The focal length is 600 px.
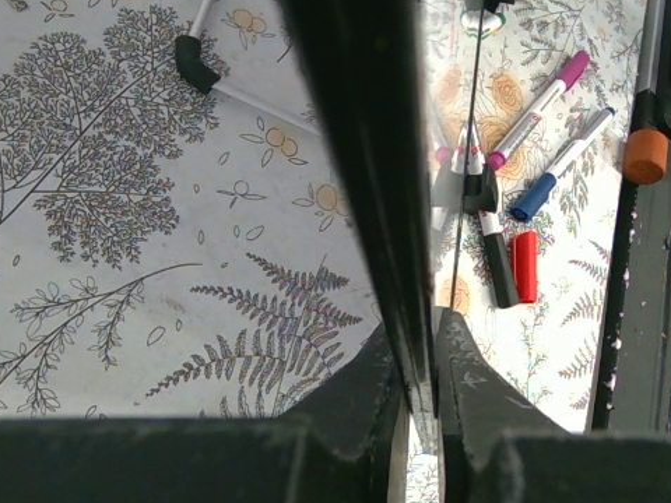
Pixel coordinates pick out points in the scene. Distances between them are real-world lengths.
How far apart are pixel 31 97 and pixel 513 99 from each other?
0.868ft

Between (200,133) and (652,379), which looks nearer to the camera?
(200,133)

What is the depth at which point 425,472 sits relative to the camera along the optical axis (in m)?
0.28

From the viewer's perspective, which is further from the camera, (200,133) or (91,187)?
(200,133)

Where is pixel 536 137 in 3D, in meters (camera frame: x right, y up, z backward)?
(0.130, 0.074, -0.373)

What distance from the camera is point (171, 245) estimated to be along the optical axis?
0.833ft

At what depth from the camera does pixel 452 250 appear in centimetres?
31.7

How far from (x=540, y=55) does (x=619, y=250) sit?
14.6 centimetres

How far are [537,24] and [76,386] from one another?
0.36 metres

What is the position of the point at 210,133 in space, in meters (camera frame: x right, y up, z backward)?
(-0.053, 0.052, -0.273)

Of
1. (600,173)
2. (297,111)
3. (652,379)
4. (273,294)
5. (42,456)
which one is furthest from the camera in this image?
(600,173)

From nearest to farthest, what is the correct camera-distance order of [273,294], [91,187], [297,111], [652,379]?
[91,187] → [273,294] → [297,111] → [652,379]

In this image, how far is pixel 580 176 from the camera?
0.39 meters

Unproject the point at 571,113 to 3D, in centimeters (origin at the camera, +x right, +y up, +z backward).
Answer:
(16.3, 9.6, -39.7)

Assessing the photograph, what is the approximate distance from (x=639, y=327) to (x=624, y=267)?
42 mm

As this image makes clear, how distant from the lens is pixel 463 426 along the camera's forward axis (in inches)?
2.94

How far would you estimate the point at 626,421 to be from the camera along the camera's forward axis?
0.35 meters

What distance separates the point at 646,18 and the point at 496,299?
0.34 m

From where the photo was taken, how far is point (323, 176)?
0.29 metres

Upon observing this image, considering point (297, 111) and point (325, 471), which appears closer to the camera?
point (325, 471)

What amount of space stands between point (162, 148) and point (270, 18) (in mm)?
91

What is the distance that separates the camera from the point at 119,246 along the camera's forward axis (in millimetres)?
245

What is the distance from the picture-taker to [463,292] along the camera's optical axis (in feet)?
1.03
